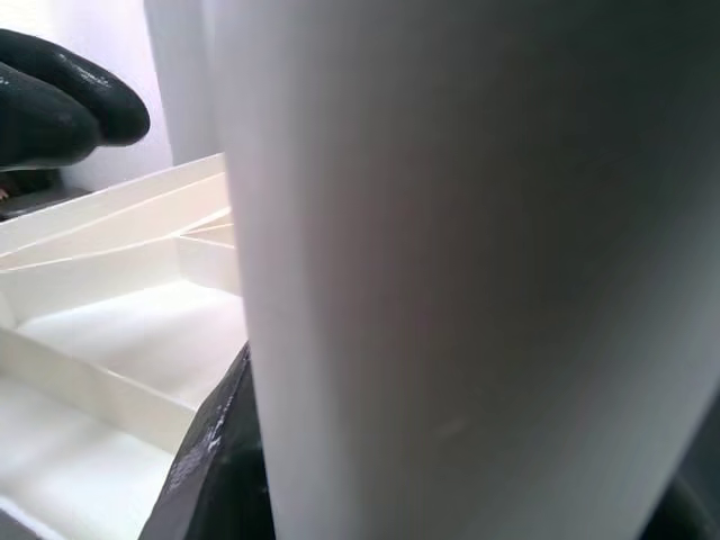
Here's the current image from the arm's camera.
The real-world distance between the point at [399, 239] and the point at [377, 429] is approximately 0.033m.
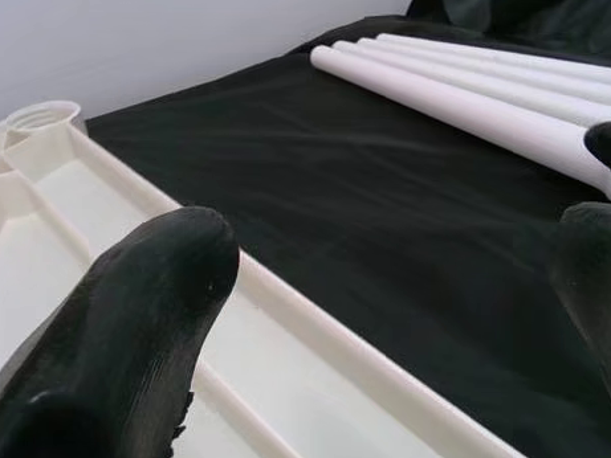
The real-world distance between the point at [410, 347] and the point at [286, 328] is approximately 0.058m.
